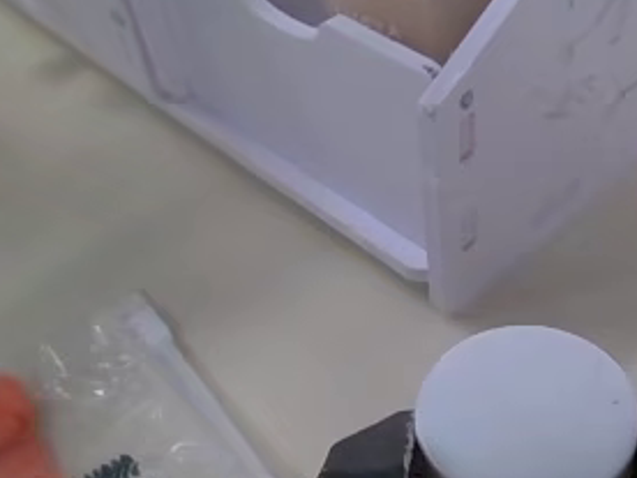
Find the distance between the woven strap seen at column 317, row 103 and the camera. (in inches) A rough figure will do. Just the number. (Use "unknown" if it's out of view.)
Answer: unknown
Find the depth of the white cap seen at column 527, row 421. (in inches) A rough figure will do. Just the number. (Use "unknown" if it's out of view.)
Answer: 3
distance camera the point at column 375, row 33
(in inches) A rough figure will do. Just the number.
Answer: 8
